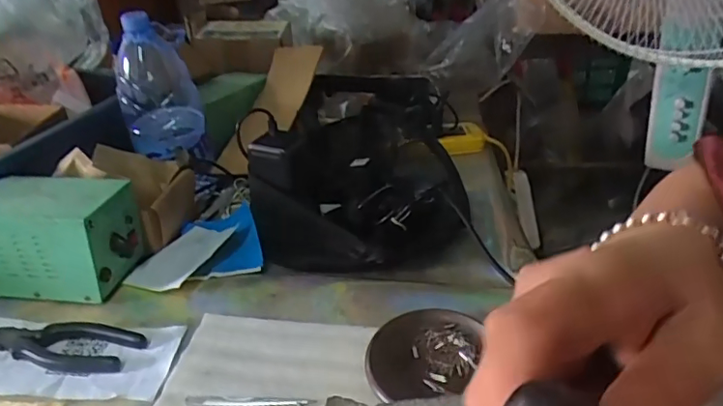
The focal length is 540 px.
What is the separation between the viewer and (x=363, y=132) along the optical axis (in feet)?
2.46

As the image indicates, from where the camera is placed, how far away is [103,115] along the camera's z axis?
0.70 m

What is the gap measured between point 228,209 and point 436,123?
34.6 cm

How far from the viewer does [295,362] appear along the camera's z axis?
0.47 meters

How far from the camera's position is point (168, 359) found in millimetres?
486

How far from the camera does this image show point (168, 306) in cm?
54.8

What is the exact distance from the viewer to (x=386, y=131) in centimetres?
75.0

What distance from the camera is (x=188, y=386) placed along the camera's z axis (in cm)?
45.3

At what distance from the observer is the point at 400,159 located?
78.3 cm

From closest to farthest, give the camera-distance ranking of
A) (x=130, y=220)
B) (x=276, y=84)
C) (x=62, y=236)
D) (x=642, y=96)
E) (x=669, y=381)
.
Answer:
(x=669, y=381) → (x=62, y=236) → (x=130, y=220) → (x=276, y=84) → (x=642, y=96)

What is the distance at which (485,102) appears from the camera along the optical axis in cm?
102.3

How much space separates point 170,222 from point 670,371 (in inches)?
22.75

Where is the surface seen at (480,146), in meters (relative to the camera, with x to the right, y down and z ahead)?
(0.183, -0.087, 0.836)

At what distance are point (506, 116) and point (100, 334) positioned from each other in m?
0.84

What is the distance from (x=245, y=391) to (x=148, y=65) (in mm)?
444

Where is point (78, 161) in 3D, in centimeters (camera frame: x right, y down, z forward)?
(-32.5, -4.7, 60.7)

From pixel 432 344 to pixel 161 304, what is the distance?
279 mm

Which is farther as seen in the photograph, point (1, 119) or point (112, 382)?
point (1, 119)

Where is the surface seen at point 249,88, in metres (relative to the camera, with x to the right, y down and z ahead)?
(-0.188, -0.193, 0.898)

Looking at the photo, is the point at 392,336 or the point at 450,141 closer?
the point at 392,336

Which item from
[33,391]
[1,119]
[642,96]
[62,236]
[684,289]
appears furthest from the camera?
[642,96]

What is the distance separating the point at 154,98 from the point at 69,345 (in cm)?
33.3

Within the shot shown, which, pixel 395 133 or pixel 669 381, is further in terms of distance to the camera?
pixel 395 133
